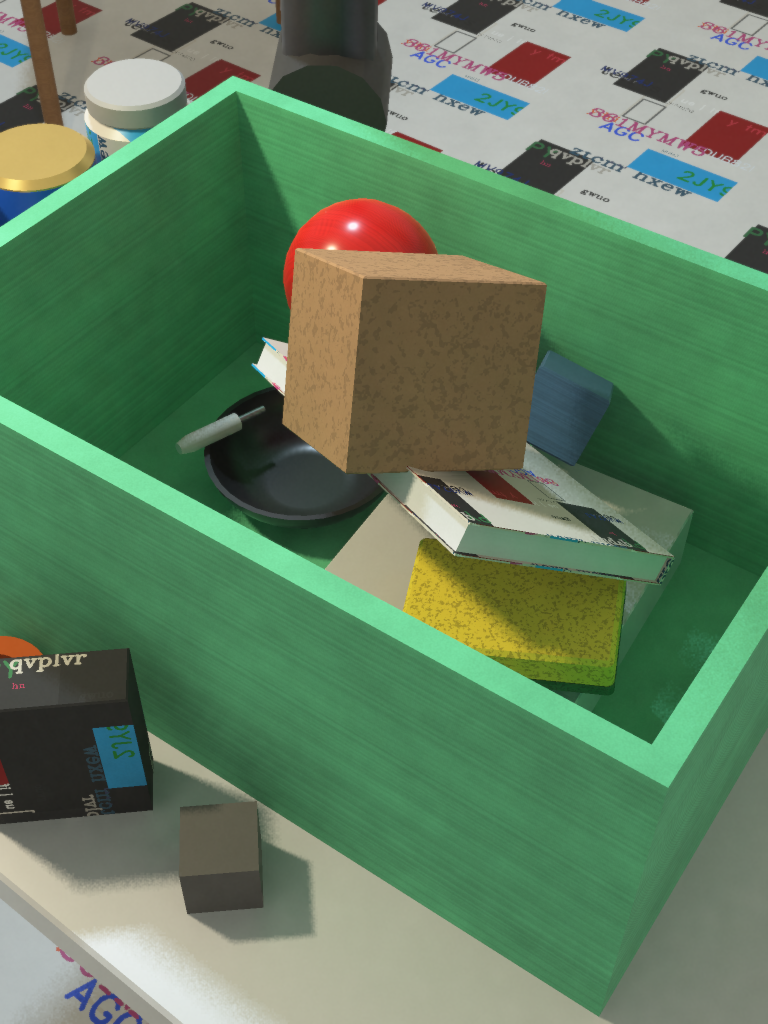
pixel (597, 68) range from camera ... 89.5 in
the box at (411, 360) range from camera ... 20.0 in
the plug at (215, 431) range from camera ... 27.6 in
the cube at (221, 857) range from camera ... 21.3 in
the sponge at (523, 616) range from camera ... 22.5 in
pixel (623, 329) range from camera ... 25.0 in
